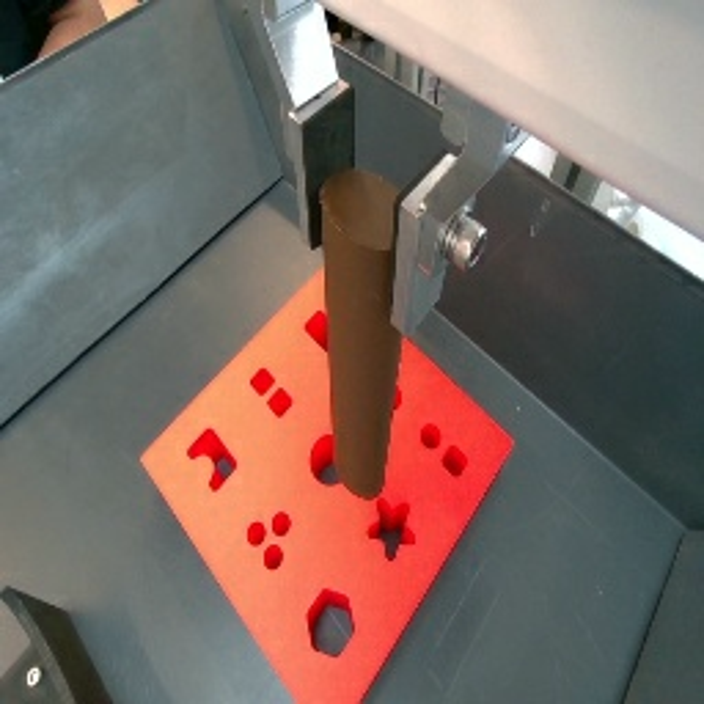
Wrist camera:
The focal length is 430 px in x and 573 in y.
closer one? pixel column 444, row 320 / the peg at column 361, row 345
peg at column 361, row 345

What is the distance between the camera and pixel column 413, row 510 in cm? Just the number.
34.2

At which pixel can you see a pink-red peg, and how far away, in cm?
Not in this picture.

From the camera, how far is pixel column 526, row 636 in cm? Just the number.
34.7

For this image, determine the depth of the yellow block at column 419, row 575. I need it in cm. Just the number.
Not in view.

